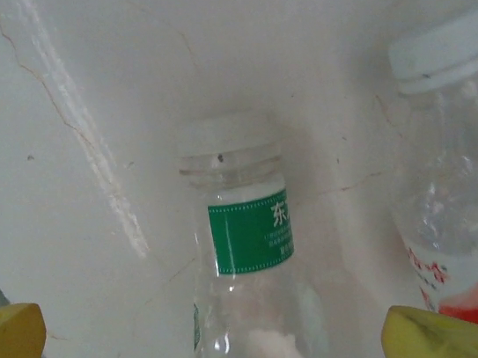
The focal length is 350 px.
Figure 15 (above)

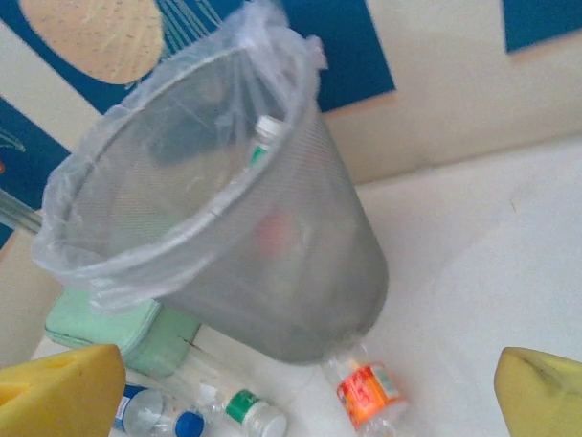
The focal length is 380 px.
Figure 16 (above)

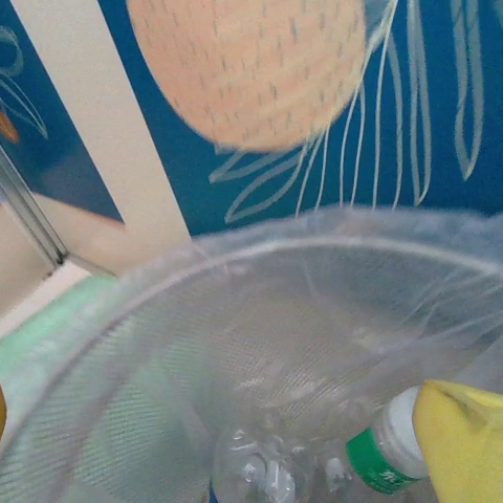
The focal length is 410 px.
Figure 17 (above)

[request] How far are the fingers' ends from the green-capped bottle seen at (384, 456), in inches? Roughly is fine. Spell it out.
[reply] seven inches
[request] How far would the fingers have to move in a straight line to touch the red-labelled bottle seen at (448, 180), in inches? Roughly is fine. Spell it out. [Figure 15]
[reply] five inches
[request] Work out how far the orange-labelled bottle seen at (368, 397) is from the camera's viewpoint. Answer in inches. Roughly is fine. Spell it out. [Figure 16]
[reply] thirteen inches
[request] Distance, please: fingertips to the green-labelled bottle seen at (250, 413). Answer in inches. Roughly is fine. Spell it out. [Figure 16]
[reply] fourteen inches
